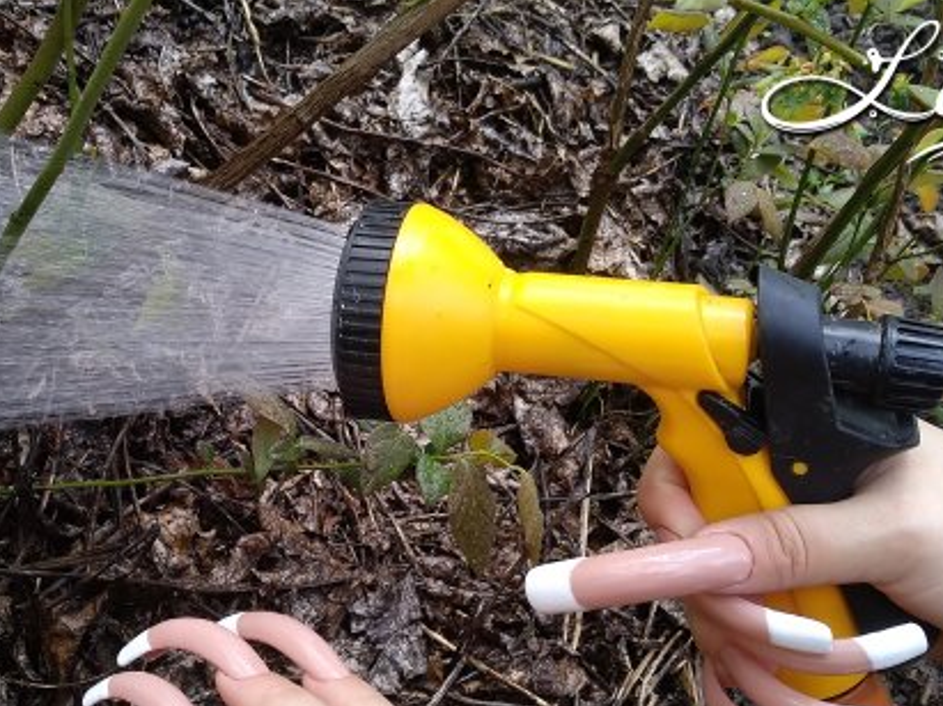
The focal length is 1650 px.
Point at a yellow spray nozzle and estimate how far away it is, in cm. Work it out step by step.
Position in the image: (510, 319)
Edges: (336, 306), (749, 342)
Size in pixels = √((749 - 336)² + (342 - 306)²) = 415 px
Physical size ≈ 10.1 cm
Distance = focal length · physical size / size in pixels = 1650 · 10.1 / 415 = 40.2 cm
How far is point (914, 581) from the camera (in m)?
0.42
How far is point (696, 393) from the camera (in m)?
0.41
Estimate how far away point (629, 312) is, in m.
0.40
